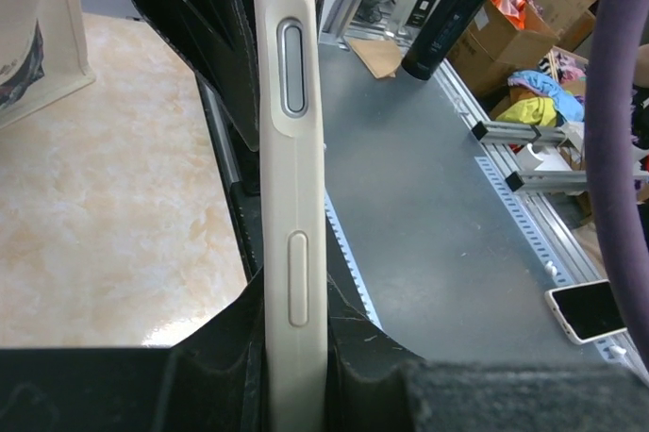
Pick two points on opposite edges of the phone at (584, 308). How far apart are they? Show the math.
Actual span ~ 8.3 cm
Edge pixels: (577, 285), (594, 339)
Span in the image = sqrt((594 - 577)**2 + (339 - 285)**2) = 57 px
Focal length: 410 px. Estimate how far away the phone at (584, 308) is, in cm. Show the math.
Depth = focal length * actual span / span in the image = 410 * 8.3 / 57 = 59.7 cm
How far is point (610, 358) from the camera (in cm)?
57.2
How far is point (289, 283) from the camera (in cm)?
8.1
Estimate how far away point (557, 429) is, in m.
0.03
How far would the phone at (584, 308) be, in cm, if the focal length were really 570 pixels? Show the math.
Depth = focal length * actual span / span in the image = 570 * 8.3 / 57 = 83.0 cm
